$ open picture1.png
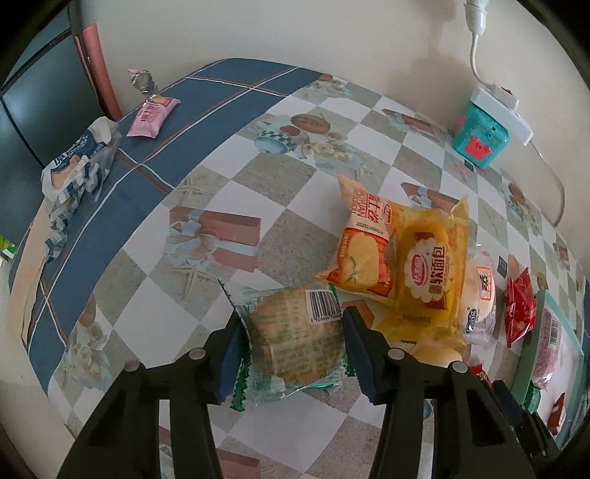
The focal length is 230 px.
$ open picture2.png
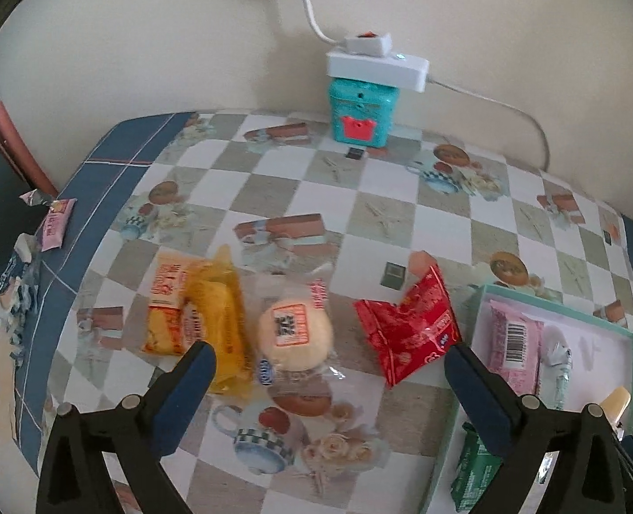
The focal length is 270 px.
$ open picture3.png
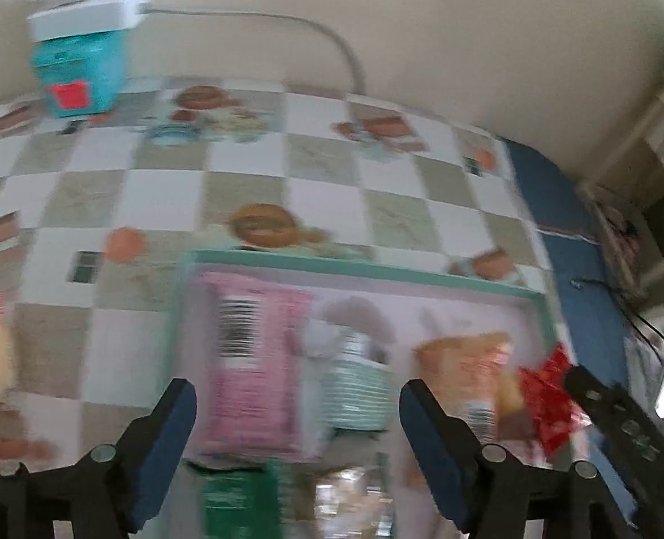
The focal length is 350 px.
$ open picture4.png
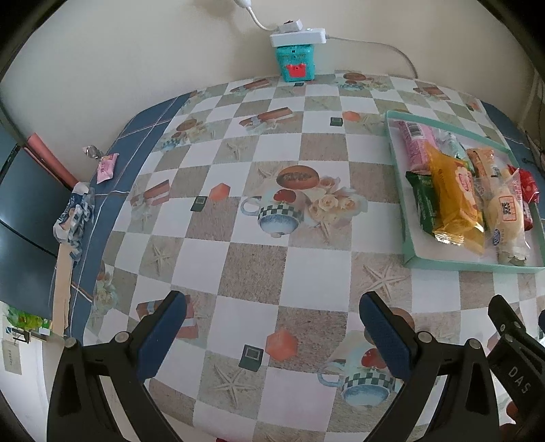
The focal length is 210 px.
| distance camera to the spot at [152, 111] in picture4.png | 50.7 centimetres |
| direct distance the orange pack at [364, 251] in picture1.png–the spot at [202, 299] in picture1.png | 12.8 centimetres |
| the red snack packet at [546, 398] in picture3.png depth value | 19.6 centimetres |
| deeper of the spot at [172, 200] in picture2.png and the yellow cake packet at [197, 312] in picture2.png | the spot at [172, 200] in picture2.png |
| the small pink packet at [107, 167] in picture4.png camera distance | 37.0 centimetres |
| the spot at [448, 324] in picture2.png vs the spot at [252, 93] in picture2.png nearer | the spot at [448, 324] in picture2.png |
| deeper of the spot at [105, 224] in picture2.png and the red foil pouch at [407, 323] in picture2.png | the spot at [105, 224] in picture2.png |
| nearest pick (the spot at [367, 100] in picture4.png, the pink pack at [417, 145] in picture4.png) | the pink pack at [417, 145] in picture4.png |
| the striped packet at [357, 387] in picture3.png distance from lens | 16.5 centimetres |
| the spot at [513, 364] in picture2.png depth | 16.1 centimetres |
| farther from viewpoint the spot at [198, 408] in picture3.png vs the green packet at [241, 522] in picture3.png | the spot at [198, 408] in picture3.png |
